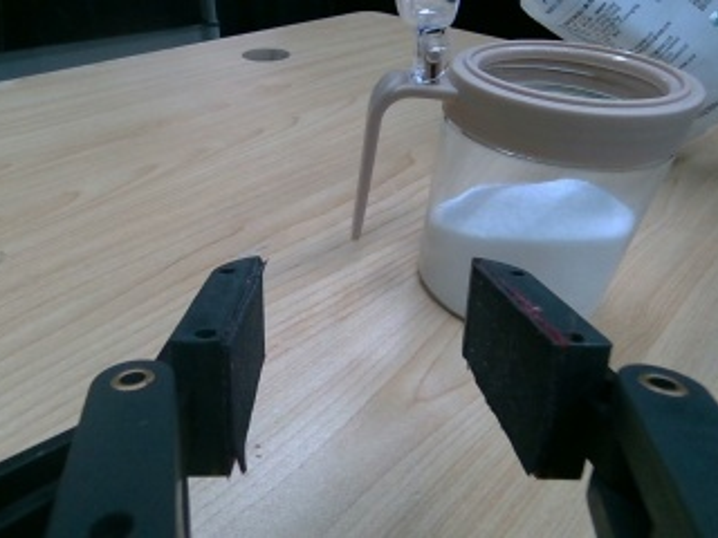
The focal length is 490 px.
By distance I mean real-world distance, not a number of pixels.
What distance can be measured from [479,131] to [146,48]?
67.17 inches

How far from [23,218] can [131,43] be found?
154.6 cm

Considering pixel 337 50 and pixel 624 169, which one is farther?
pixel 337 50

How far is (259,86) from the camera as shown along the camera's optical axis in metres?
0.42

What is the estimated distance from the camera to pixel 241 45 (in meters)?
0.51

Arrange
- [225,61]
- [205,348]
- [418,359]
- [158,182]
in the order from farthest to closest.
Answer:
[225,61], [158,182], [418,359], [205,348]

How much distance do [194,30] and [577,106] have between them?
177.8 centimetres

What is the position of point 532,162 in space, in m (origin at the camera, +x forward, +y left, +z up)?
(0.158, -0.054, 0.034)

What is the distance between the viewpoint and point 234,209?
0.859 ft

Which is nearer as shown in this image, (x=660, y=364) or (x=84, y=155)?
(x=660, y=364)

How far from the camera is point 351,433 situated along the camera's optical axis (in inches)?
6.31

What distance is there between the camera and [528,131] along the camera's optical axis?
5.93 inches

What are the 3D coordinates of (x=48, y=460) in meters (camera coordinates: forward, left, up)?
(0.060, 0.041, -0.025)

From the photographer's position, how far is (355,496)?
0.14 meters

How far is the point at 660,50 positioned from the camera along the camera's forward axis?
0.928 ft

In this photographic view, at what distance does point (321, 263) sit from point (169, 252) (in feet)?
0.24

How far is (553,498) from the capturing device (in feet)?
0.49

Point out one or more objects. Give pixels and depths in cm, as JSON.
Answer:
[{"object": "jar", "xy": [550, 180], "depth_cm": 16.1}]
